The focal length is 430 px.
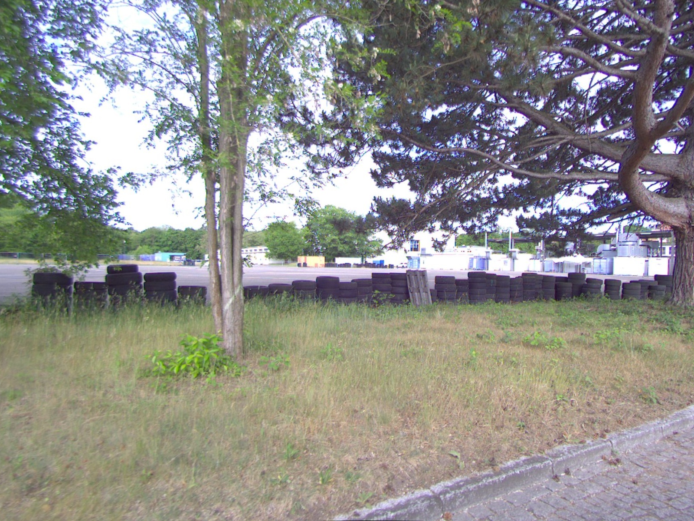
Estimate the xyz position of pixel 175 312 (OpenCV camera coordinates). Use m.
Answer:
(-3.08, 0.90, 7.93)

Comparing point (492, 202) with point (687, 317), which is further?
point (492, 202)

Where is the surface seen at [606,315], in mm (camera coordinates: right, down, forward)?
(5753, 1179, 9106)

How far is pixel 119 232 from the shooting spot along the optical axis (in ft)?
29.4

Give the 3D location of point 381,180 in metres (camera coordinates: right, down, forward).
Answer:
(0.86, -1.84, 10.23)

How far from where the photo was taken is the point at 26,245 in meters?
7.66

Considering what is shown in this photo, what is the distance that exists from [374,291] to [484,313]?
3.95 meters

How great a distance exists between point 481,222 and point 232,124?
13100mm

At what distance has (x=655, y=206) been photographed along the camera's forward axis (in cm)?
1000

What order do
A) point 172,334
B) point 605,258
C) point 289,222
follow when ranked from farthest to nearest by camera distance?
point 605,258
point 172,334
point 289,222

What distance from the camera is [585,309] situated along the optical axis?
1050 centimetres

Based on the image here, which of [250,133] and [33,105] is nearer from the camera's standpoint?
[250,133]

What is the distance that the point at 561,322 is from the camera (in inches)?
317

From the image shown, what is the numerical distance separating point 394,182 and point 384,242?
4.83 ft

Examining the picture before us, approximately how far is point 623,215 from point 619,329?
24.6ft

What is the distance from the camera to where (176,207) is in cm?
662

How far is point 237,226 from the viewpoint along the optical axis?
5145 millimetres

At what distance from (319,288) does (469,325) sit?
184 inches

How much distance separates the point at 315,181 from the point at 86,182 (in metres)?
4.56

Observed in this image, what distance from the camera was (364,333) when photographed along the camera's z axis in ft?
21.9

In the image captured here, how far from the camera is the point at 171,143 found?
6.03m

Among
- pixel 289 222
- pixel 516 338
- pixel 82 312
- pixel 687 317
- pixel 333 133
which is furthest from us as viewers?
pixel 687 317

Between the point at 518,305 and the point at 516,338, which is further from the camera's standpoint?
the point at 518,305
